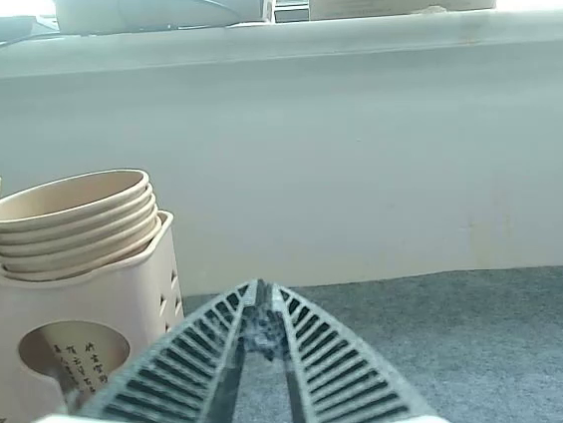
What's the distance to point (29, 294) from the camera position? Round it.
19 centimetres
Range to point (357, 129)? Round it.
45 centimetres
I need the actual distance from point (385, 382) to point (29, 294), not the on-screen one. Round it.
16 centimetres
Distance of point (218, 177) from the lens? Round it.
46 centimetres
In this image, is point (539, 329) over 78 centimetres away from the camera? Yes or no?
no
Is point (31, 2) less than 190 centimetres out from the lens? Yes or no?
yes
